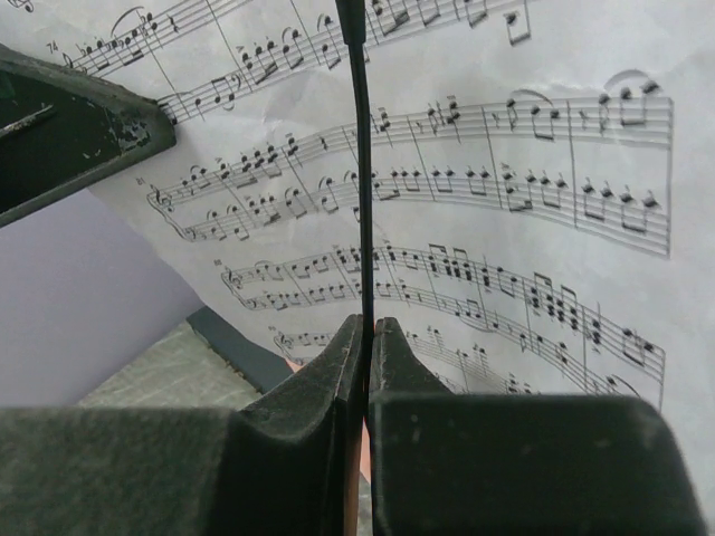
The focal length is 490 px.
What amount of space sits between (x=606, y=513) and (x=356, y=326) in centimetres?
10.4

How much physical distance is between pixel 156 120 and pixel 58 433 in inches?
5.42

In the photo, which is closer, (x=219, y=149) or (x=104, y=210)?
(x=219, y=149)

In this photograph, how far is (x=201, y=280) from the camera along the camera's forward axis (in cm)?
21.3

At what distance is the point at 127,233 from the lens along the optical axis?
912mm

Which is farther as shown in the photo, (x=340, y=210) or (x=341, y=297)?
(x=341, y=297)

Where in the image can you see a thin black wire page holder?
(361, 168)

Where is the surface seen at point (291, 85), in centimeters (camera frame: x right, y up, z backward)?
(-1.9, 5.3, -14.3)

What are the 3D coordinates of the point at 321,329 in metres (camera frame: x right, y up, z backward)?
(-0.015, -0.027, -0.214)

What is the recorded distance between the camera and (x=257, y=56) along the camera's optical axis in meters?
0.140

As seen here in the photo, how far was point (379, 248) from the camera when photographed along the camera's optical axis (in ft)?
0.573

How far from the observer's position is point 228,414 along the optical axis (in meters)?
0.034

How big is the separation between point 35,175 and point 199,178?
0.171 feet

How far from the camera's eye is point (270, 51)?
0.455ft

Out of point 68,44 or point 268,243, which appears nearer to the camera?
point 68,44

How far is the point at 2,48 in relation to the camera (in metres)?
0.154

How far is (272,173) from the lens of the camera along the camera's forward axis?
6.41 inches
